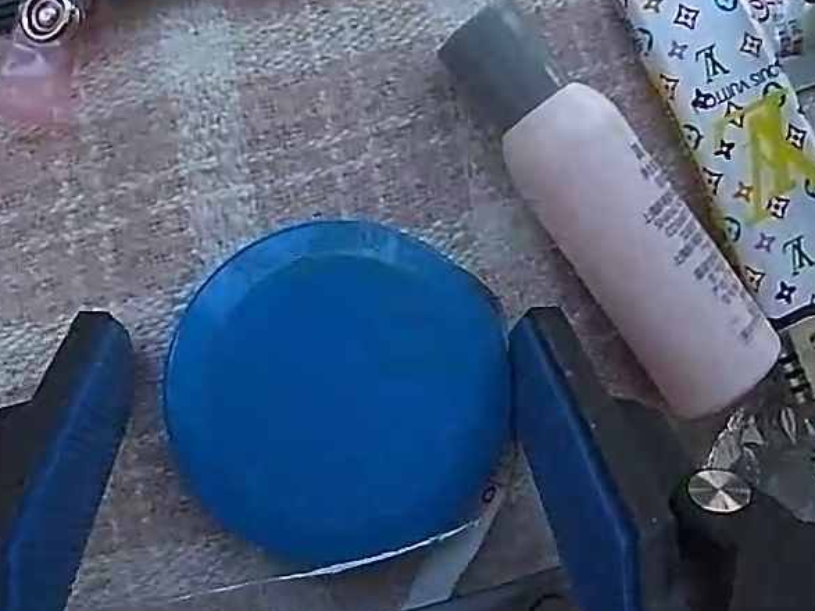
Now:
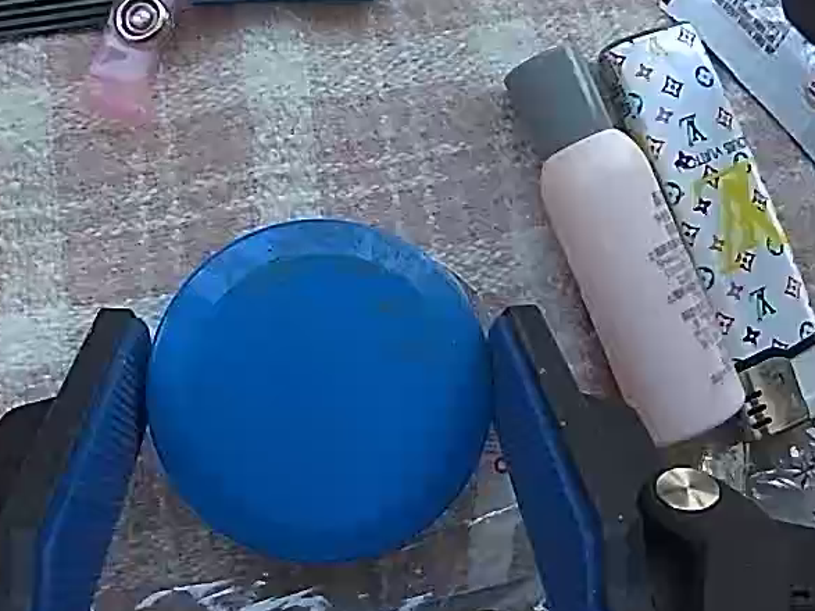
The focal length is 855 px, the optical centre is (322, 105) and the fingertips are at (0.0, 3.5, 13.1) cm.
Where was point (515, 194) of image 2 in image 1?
[475, 166]
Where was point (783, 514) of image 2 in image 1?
[810, 511]
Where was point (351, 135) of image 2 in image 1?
[286, 116]
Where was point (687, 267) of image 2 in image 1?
[693, 222]
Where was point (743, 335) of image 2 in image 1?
[775, 292]
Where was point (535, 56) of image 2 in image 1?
[481, 11]
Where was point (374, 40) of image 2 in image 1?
[307, 9]
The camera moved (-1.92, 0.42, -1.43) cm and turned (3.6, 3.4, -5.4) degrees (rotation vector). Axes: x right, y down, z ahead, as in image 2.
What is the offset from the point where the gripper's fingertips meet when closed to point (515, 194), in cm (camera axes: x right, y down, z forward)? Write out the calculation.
In image 1: (475, 166)
Lens distortion: small
Without the rotation = (475, 166) rotated by (-3.6, -3.4, 5.4) degrees = (415, 231)
Parallax in x = 415 - 515 = -100 px
Pixels from centre = 415 - 322 = 93 px
Depth = (focal length × move right - pixels from centre × move ahead) / parallax = (855 × (-1.92) - 93 × (-1.43)) / (-100) = (-1641.6 - (-132.99)) / (-100) = -1508.61 / (-100) = 15.1 cm
Right of the camera = (x - centre x) × depth / focal length = (515 - 322) × 15.1 / 855 = 3.4 cm
Down from the camera = (y - centre y) × depth / focal length = (194 - 105) × 15.1 / 855 = 1.6 cm
Offset = (right, down, depth) - fingertips = (3.4, 1.6, 15.1) - (0.0, 3.5, 13.1) = (3.4, -1.9, 2.0) cm
Is that point where the fingertips would close? no
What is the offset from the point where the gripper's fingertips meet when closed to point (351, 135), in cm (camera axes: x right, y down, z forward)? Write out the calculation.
In image 1: (286, 116)
Lens distortion: small
Without the rotation = (286, 116) rotated by (-3.6, -3.4, 5.4) degrees = (231, 164)
Parallax in x = 231 - 351 = -120 px
Pixels from centre = 231 - 322 = -91 px
Depth = (focal length × move right - pixels from centre × move ahead) / parallax = (855 × (-1.92) - (-91) × (-1.43)) / (-120) = (-1641.6 - 130.13) / (-120) = -1771.73 / (-120) = 14.8 cm
Right of the camera = (x - centre x) × depth / focal length = (351 - 322) × 14.8 / 855 = 0.5 cm
Down from the camera = (y - centre y) × depth / focal length = (135 - 105) × 14.8 / 855 = 0.5 cm
Offset = (right, down, depth) - fingertips = (0.5, 0.5, 14.8) - (0.0, 3.5, 13.1) = (0.5, -3.0, 1.7) cm
Is that point where the fingertips would close? no
